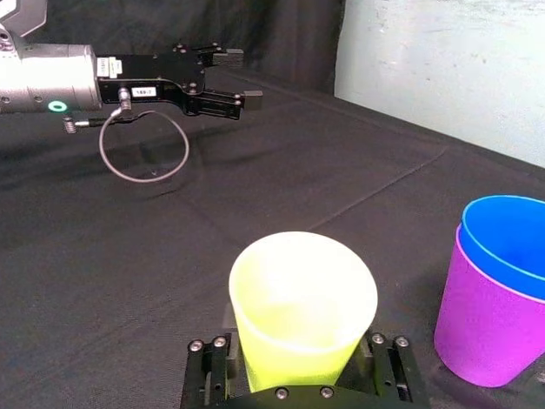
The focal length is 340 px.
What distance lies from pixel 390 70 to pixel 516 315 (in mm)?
762

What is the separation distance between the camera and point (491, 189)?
354 mm

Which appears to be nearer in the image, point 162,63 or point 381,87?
point 162,63

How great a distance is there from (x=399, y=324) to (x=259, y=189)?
19.4 centimetres

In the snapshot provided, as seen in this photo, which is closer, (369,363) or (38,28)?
(369,363)

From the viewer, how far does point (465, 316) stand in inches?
6.62

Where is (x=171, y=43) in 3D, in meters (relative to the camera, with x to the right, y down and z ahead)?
(-0.213, -0.340, 0.725)

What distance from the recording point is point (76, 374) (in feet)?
0.644

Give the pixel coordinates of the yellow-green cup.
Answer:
(301, 309)

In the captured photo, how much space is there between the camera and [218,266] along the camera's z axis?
10.55 inches

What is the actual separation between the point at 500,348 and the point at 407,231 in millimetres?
146

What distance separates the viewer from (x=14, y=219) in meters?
0.320

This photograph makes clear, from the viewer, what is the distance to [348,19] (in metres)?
0.844

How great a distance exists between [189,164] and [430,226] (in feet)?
0.880

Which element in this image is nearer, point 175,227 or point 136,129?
point 175,227

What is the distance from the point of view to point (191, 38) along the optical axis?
2.430ft

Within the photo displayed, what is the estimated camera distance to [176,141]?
1.506 feet

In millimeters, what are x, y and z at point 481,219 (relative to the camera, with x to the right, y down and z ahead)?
(114, 8, 184)
